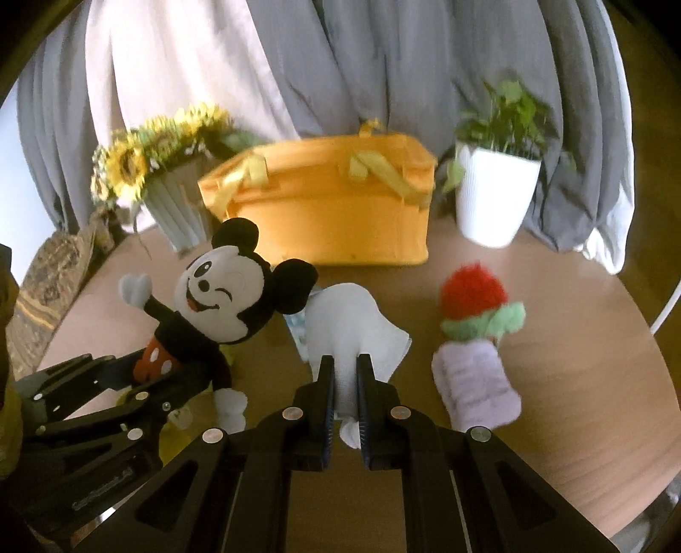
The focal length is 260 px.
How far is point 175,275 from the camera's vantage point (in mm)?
380

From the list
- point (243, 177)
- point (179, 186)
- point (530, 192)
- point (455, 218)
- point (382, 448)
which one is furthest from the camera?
point (455, 218)

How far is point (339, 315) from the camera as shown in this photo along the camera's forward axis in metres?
0.13

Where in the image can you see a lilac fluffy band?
(477, 383)

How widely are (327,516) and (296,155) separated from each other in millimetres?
485

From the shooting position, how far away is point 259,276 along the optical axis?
143mm

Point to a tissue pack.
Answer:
(300, 328)

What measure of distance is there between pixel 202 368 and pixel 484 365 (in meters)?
0.20

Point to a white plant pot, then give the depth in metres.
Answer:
(494, 196), 0.308 metres

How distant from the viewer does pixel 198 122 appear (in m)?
0.30

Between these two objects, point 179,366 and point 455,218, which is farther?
point 455,218

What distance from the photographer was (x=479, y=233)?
1.207 feet

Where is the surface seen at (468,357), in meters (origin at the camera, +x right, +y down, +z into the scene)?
(0.102, 0.054, 0.195)

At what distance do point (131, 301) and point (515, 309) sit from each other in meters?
0.32

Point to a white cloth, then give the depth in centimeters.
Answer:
[349, 323], 12.3 centimeters

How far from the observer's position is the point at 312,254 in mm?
350

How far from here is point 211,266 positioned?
0.13 metres

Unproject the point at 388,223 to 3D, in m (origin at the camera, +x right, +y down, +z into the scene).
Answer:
(0.053, -0.084, 0.307)

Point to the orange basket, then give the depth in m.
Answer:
(332, 213), 0.303 m

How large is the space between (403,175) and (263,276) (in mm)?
188

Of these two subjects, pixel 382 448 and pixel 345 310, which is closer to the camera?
pixel 382 448

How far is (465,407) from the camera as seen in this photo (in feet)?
0.55
